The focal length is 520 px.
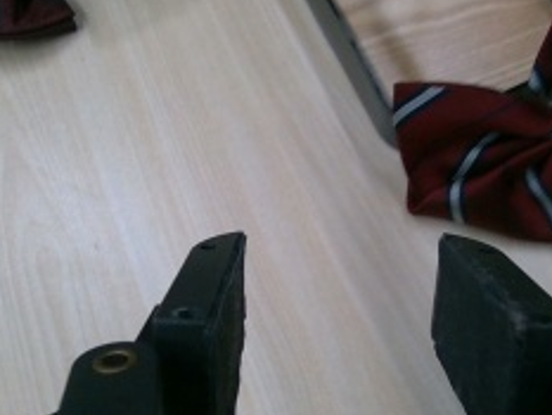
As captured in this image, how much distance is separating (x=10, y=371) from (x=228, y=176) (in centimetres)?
12.5

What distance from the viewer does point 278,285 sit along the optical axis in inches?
8.56

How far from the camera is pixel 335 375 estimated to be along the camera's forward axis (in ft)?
0.67

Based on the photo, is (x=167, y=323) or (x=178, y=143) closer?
(x=167, y=323)

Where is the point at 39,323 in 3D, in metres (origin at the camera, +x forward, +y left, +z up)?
(0.223, 0.103, -0.051)

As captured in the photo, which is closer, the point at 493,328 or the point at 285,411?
the point at 493,328

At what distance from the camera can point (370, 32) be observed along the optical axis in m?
0.24

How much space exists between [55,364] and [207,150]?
0.11m

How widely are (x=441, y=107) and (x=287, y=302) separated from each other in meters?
0.10

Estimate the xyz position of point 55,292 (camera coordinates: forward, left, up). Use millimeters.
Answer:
(227, 97, -38)

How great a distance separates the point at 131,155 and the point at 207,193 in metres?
0.04

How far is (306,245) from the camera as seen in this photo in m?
0.22

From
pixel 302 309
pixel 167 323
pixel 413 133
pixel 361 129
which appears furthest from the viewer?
pixel 361 129

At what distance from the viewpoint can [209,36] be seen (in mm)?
259

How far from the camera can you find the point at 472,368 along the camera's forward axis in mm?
82

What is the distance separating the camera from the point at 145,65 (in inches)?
10.15

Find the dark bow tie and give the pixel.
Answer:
[8, 5]

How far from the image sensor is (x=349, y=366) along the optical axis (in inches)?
8.05
